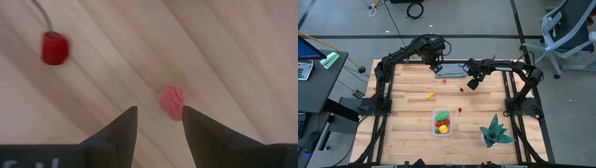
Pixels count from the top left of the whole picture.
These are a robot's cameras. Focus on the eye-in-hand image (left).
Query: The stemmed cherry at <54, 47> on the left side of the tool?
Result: yes
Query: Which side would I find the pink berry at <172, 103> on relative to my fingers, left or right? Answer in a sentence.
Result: From the hand's current position, the pink berry at <172, 103> is to the right.
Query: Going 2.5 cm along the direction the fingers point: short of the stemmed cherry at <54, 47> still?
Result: yes
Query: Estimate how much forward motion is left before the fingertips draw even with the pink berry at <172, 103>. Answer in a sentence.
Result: Depth-wise, along the approach, the pink berry at <172, 103> lies in front of the fingers by 31 mm.
